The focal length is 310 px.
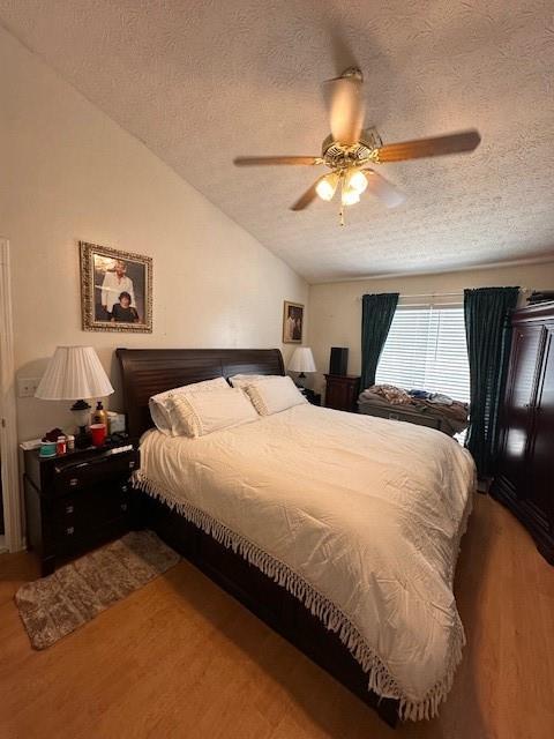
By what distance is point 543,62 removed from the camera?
1461 millimetres

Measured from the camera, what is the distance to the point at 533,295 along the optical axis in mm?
2773

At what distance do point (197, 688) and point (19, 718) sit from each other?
2.22 feet

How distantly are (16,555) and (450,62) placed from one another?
151 inches

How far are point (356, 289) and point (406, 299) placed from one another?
715mm

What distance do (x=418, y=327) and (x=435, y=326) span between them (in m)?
0.20

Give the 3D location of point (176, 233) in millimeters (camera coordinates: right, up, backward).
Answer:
(-943, 1266, -2854)

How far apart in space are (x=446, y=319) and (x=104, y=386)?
11.7 ft

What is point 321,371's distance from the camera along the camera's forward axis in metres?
4.71

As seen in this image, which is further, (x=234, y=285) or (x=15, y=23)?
(x=234, y=285)

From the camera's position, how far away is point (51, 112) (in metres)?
2.04

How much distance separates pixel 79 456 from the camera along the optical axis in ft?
6.47

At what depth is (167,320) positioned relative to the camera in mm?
2902

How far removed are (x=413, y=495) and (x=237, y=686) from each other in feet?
3.84

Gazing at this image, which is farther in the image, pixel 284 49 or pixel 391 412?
pixel 391 412

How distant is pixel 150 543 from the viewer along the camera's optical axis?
86.8 inches

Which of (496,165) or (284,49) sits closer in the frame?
(284,49)

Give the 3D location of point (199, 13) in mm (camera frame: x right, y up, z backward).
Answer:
(-392, 1793, -1539)

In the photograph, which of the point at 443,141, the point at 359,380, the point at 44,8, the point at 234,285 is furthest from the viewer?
the point at 359,380

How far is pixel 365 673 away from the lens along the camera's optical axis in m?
1.27

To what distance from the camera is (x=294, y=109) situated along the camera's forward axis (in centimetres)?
194

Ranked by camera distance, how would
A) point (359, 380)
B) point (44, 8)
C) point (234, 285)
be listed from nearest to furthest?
point (44, 8), point (234, 285), point (359, 380)

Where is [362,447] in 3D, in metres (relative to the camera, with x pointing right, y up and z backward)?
(0.60, -0.55, -2.15)
